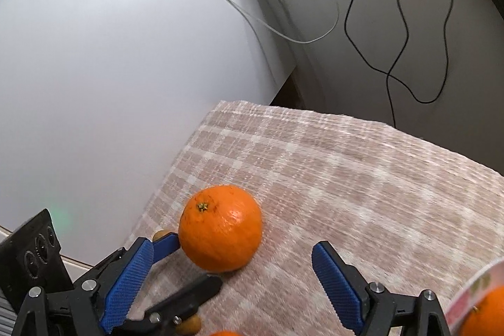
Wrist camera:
The estimated width of the large orange located at (220, 226) is 7 centimeters.
As far as I can tell, the large orange located at (220, 226) is 16 centimeters from the camera.
